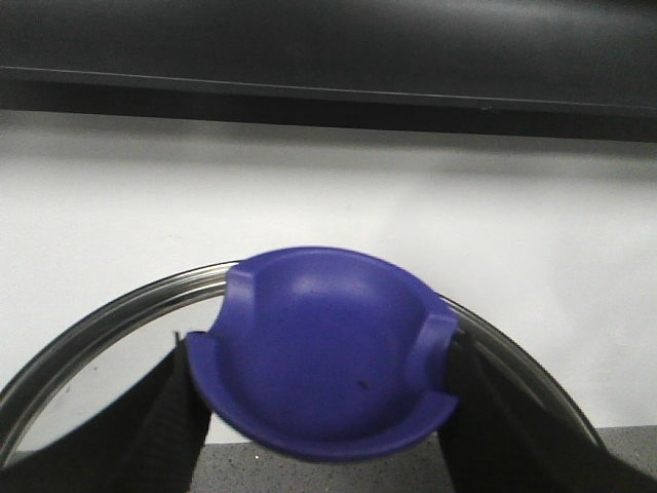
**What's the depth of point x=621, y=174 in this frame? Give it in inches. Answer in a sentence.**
Point x=621, y=174 sits 15.8 inches from the camera.

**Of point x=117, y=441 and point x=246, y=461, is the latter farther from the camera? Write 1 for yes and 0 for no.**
1

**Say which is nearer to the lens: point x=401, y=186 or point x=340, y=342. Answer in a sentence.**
Looking at point x=401, y=186 and point x=340, y=342, what sits nearer the lens is point x=340, y=342.

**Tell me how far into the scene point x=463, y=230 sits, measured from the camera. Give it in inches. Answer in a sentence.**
By my estimate, point x=463, y=230 is 15.9 inches from the camera.

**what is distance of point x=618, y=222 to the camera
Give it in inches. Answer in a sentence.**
Along the camera's viewing axis, point x=618, y=222 is 16.5 inches out.

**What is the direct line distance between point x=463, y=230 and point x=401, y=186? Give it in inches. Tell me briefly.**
Straight-line distance, point x=463, y=230 to point x=401, y=186: 2.6 inches.

